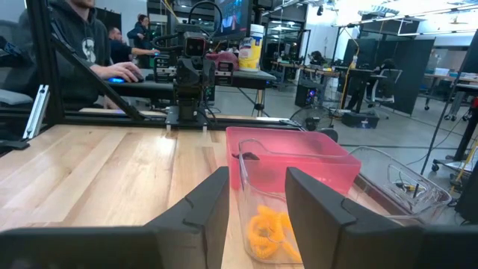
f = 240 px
What is the forward (approach-axis) distance from the jaw tips to the orange spring keychain in m?
0.172
Give me the side offset to the orange spring keychain, measured from the fingertips. Report lengths in m. Positive means right.
0.031
Do the fingers need to come up or go down in the wrist cam's view to aim at the orange spring keychain?
down
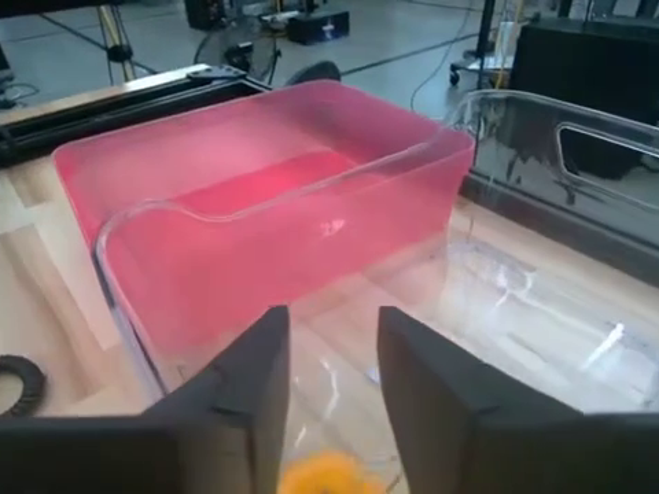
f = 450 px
What is the forward (approach-axis) distance from the jaw tips to the black spring keychain in m?
0.112
Give me the side offset to the black spring keychain, measured from the fingertips. Report lengths in m. Count right as positive.
-0.172
Do the fingers need to come up or go down in the wrist cam's view to aim at the black spring keychain?
down
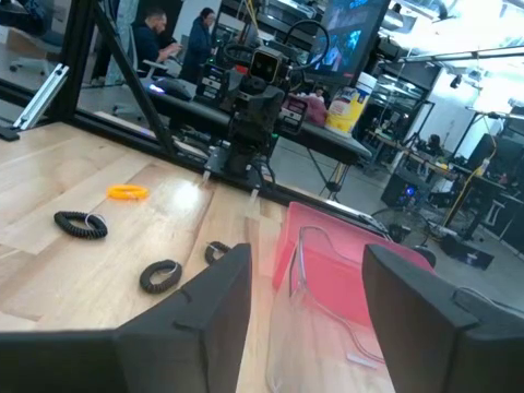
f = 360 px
What is the forward (approach-axis) distance from the jaw tips to the pink bin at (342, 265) in m?
0.279
Give me the side offset to the pink bin, measured from the fingertips. Report lengths in m. Count right as positive.
0.067
Do the fingers need to come up or go down in the wrist cam's view to aim at the pink bin?
down
